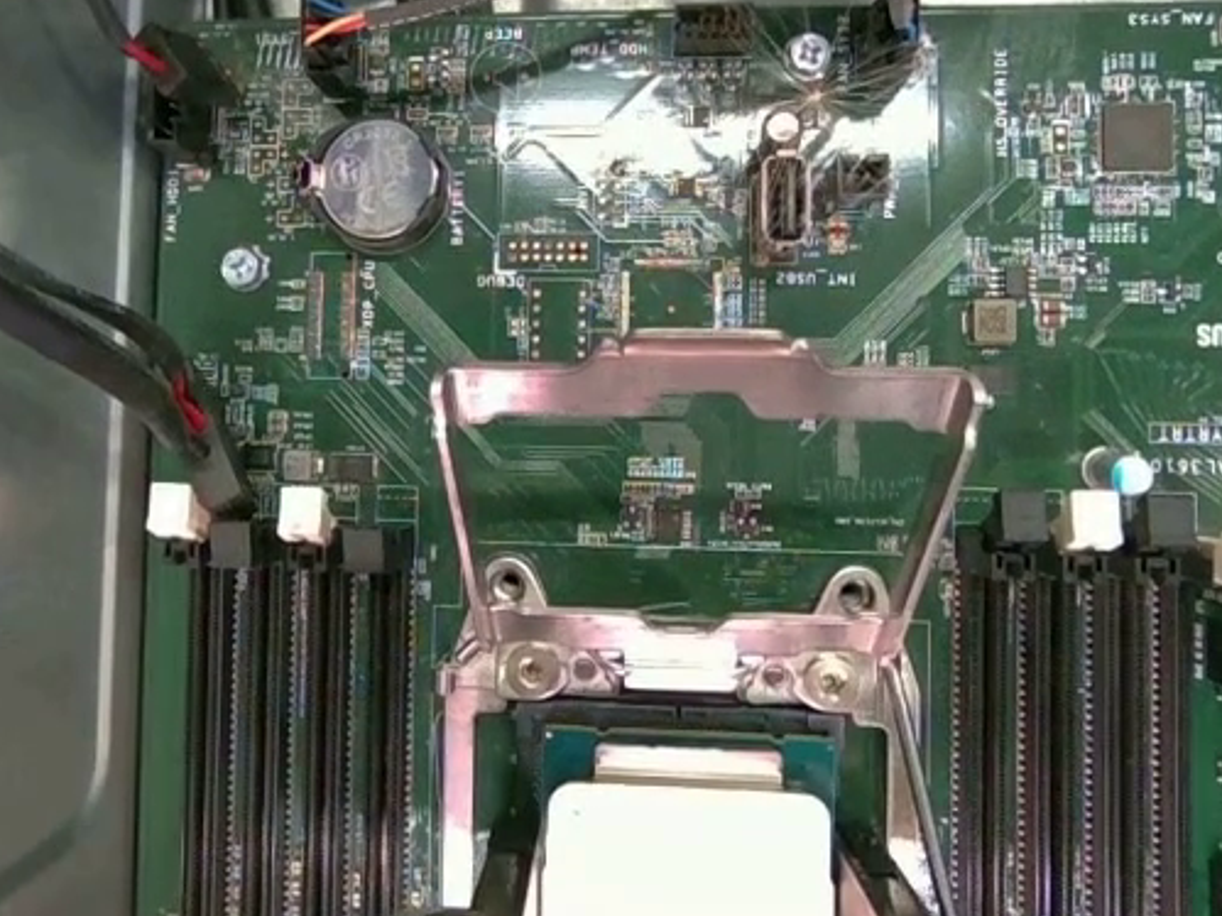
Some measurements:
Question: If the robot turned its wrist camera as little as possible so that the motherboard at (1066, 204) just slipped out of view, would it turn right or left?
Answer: left

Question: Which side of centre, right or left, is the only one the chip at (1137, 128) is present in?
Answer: right

